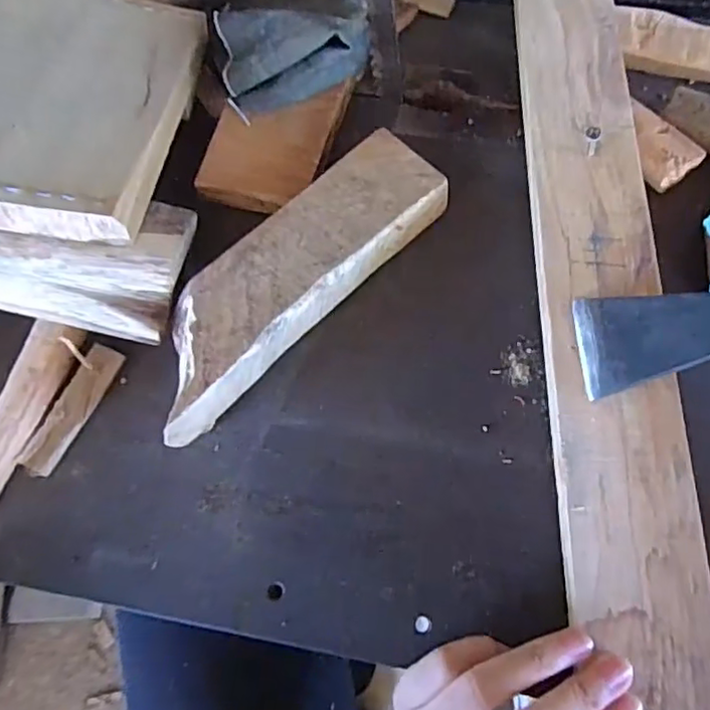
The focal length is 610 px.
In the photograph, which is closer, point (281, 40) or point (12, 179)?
point (12, 179)

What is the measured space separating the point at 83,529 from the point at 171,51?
263mm

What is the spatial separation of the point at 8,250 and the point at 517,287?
26.2 cm

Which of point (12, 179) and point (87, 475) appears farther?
point (87, 475)

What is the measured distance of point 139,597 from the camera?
1.017 feet

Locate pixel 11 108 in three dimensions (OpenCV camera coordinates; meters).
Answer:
(-0.169, -0.125, 0.313)

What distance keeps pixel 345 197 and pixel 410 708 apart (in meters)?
0.247

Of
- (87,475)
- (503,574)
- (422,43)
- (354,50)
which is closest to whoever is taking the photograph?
(503,574)

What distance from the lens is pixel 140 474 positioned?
12.85 inches

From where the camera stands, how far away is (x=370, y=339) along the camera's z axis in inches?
13.26

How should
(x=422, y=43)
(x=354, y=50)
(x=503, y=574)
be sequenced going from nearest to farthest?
(x=503, y=574), (x=354, y=50), (x=422, y=43)

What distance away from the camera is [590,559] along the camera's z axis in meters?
0.265

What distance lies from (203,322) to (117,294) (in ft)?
0.158

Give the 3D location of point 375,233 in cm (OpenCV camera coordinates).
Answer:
(1.3, -6.6, 32.3)

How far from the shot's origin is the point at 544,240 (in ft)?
1.010

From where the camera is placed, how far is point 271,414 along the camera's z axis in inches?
13.07

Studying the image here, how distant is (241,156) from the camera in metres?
0.365

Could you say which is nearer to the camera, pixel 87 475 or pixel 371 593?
pixel 371 593

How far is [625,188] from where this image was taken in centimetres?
30.8

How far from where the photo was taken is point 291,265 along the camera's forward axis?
12.61 inches

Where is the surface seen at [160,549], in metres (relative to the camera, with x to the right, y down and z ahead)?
(-0.091, 0.092, 0.315)

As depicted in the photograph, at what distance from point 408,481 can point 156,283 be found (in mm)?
164

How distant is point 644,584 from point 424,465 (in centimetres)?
11.2
